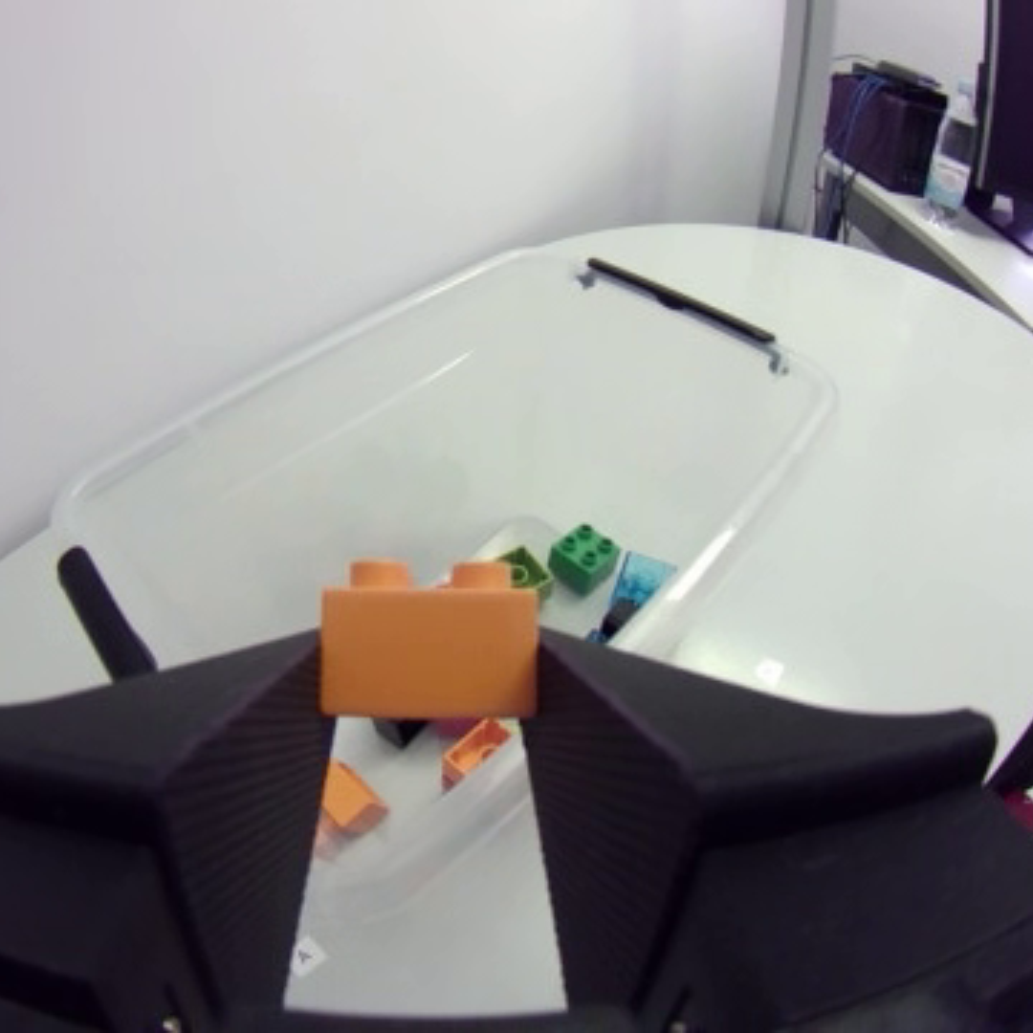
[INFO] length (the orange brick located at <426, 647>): 3.2 cm.
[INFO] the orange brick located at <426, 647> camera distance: 9.3 cm.
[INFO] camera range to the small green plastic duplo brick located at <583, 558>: 37.0 cm.
